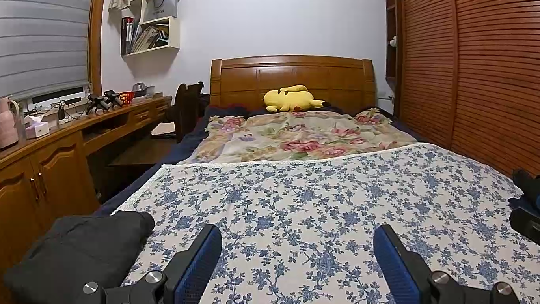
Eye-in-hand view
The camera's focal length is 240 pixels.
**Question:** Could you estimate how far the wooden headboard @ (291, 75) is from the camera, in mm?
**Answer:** 1940

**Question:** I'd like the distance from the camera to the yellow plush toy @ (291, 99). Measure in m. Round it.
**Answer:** 1.84

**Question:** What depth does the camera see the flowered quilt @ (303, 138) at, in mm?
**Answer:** 1364

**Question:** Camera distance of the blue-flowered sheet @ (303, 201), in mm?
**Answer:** 692

